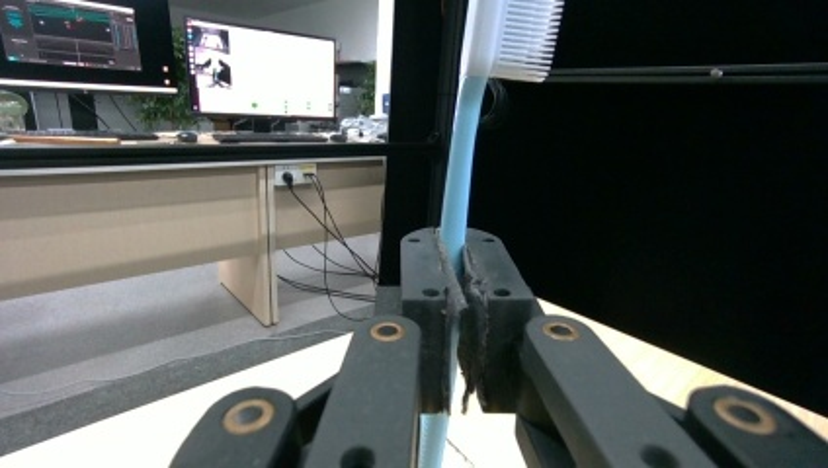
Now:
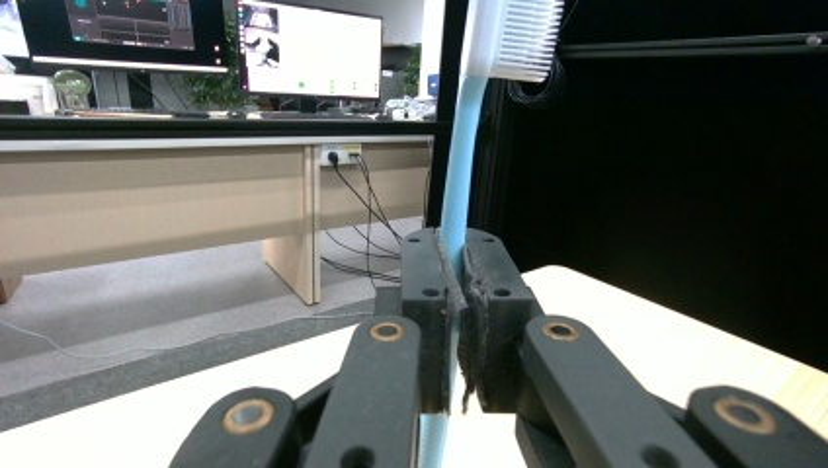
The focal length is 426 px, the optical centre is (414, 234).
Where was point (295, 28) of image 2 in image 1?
[247, 49]
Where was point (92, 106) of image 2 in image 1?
[30, 128]
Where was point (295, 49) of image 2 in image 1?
[248, 70]
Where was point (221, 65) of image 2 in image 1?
[170, 85]
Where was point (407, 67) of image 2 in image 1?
[364, 83]
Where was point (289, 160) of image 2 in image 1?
[243, 181]
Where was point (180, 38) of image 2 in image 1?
[126, 58]
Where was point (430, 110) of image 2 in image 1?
[384, 129]
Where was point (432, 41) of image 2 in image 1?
[384, 62]
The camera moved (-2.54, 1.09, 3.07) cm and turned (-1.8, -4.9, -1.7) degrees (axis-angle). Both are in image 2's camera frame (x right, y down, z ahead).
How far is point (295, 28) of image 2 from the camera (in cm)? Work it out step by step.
In image 1: (247, 49)
Lens distortion: small
With the camera's turn undone = (247, 49) rotated by (1.8, 4.9, 1.7) degrees = (291, 34)
Shift in y = 34 − 28 = 6 px, too small to triangulate
Estimated depth ≈ 162.7 cm
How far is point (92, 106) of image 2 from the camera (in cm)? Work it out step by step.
In image 1: (30, 128)
Lens distortion: small
With the camera's turn undone = (30, 128) rotated by (1.8, 4.9, 1.7) degrees = (92, 111)
Shift in y = 111 − 106 = 5 px, too small to triangulate
Estimated depth ≈ 157.4 cm
